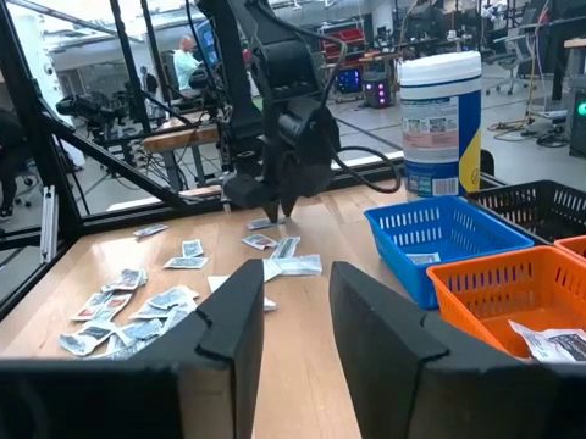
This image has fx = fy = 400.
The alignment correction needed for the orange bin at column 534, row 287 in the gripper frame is 23.5cm right and 12.5cm down.
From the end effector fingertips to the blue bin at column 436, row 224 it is 44.0cm.
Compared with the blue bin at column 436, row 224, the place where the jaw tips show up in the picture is lower.
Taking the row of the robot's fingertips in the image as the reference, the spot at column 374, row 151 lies above it.
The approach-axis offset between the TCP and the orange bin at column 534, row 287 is 21.6cm.
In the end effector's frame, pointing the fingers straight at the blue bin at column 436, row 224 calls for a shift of 20.8cm right and 12.3cm down.
